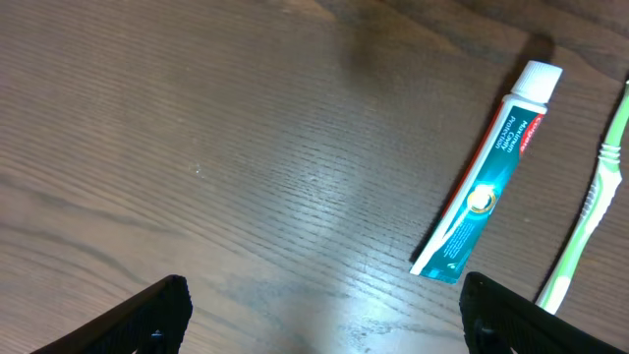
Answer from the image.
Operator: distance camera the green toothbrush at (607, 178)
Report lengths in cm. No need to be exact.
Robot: It's roughly 17 cm from the lens.
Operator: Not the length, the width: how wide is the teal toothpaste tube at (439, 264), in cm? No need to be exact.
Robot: Around 2 cm, I'd say.
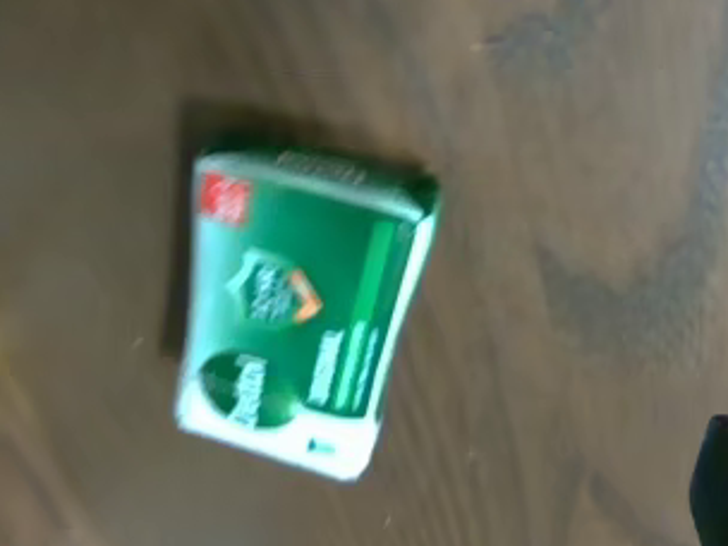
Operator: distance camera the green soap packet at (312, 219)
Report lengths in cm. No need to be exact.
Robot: It's roughly 18 cm from the lens.
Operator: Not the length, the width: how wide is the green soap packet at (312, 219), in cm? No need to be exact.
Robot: Around 5 cm, I'd say.
